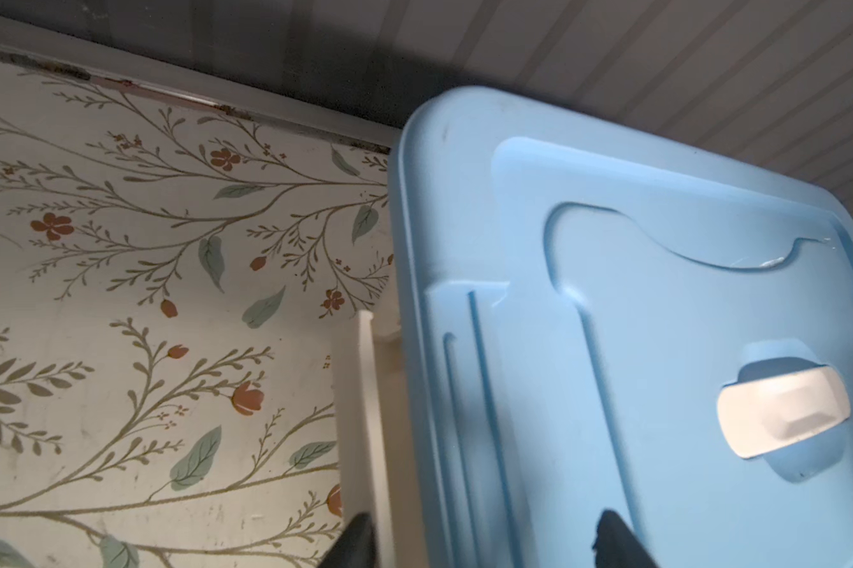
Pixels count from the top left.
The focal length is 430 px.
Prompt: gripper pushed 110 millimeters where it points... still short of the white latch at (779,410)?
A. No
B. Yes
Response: A

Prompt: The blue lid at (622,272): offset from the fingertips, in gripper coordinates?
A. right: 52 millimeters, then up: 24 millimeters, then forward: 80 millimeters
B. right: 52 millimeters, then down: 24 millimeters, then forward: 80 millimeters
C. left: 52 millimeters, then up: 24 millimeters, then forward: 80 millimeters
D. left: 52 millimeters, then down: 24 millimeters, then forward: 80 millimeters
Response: A

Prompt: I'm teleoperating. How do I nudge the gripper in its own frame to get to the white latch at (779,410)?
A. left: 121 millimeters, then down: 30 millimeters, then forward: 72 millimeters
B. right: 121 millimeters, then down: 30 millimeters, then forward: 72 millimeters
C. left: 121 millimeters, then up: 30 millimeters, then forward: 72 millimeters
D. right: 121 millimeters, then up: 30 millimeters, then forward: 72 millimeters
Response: B

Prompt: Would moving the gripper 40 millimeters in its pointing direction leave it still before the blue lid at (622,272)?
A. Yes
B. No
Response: A

